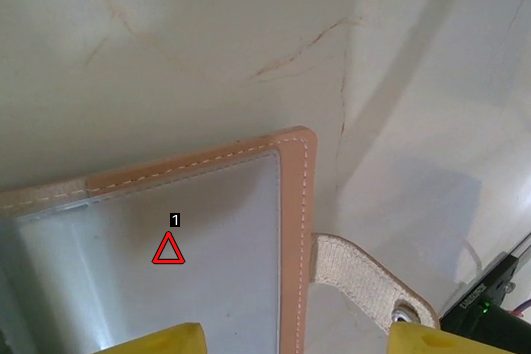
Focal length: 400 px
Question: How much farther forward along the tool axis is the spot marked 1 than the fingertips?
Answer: 1.1 centimeters.

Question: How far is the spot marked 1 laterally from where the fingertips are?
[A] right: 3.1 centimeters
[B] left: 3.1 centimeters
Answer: [B] left: 3.1 centimeters

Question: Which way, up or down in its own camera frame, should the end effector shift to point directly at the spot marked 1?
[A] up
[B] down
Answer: [A] up

